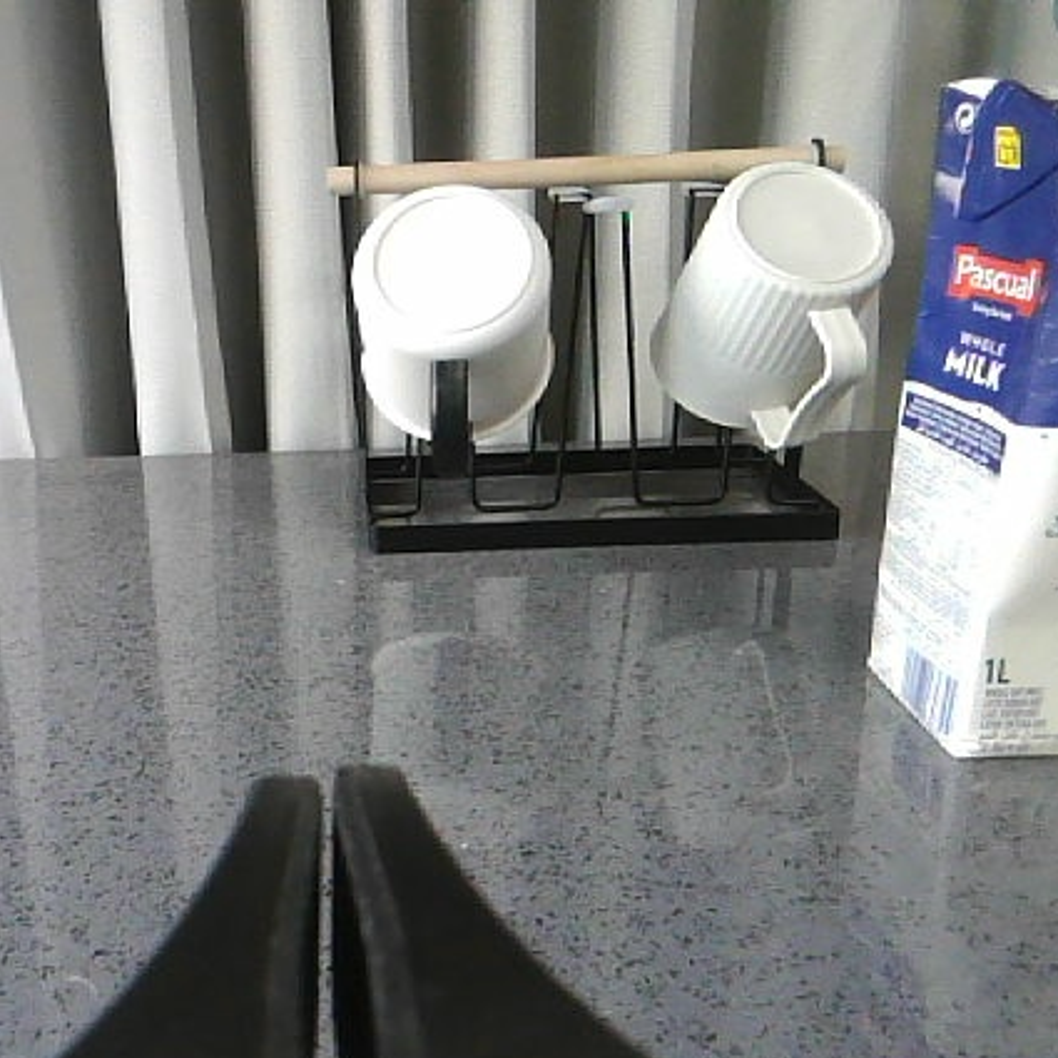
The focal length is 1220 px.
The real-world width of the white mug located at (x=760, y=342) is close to 3 inches.
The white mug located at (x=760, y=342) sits 21 inches from the camera.
